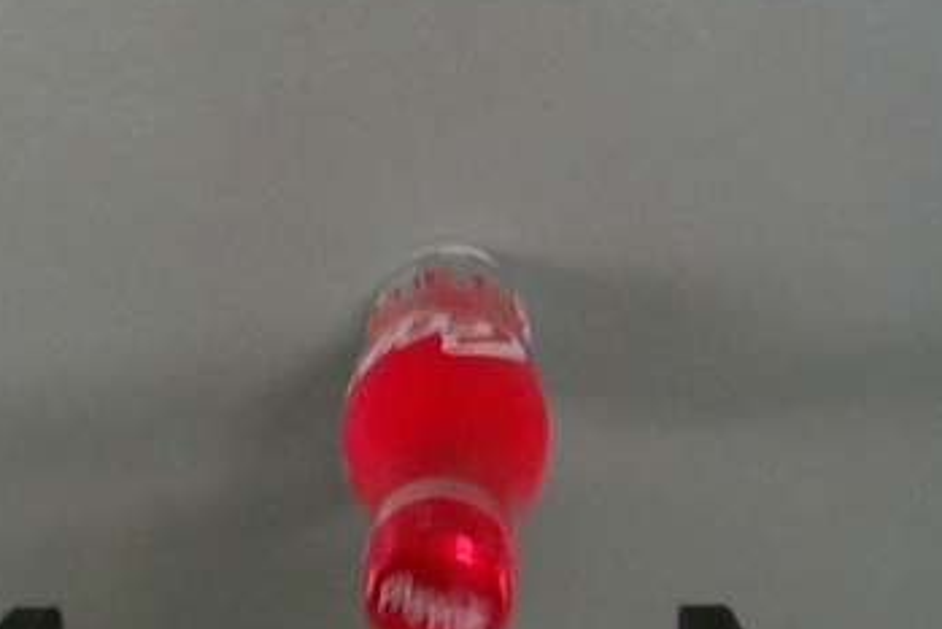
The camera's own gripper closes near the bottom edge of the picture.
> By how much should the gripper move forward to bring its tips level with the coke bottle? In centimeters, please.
6.0
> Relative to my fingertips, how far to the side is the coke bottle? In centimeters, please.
right 1.4
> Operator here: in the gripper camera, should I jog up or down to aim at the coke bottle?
up
